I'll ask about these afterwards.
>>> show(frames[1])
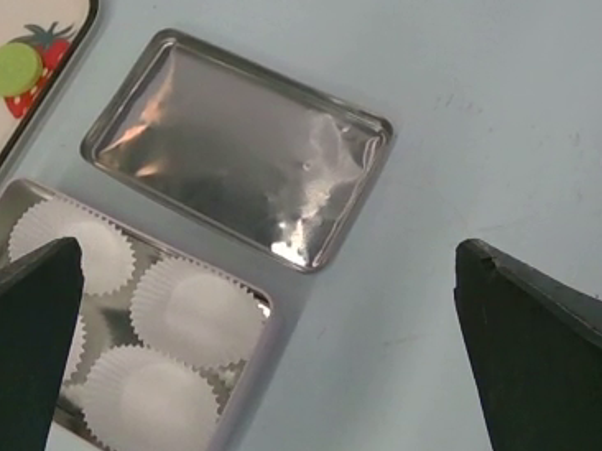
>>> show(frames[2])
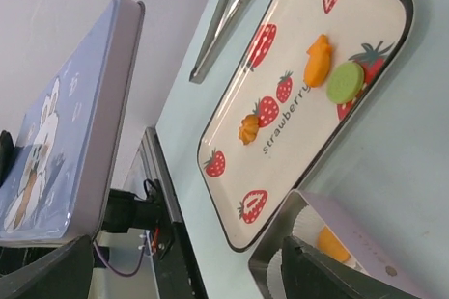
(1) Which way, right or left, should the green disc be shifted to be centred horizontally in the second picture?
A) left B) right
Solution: A
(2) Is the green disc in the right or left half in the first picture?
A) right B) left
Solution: B
